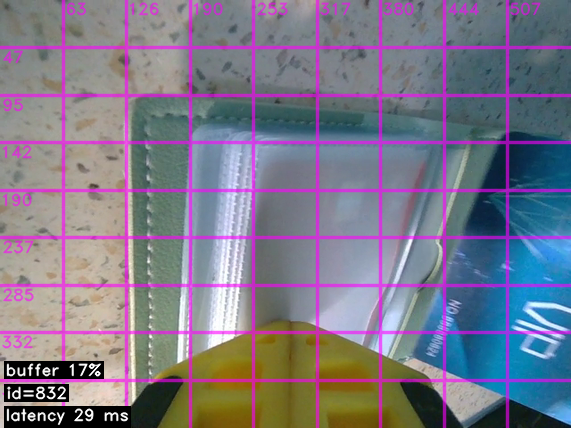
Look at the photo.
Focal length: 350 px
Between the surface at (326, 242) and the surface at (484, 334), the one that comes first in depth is the surface at (326, 242).
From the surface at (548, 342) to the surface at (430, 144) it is 0.068 metres.
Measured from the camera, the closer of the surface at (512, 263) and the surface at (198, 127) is the surface at (198, 127).
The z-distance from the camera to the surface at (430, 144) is 0.099 metres.
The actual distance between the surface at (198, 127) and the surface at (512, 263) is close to 0.094 metres.
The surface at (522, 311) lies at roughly 0.101 metres from the camera.
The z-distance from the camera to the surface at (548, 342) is 0.101 metres.
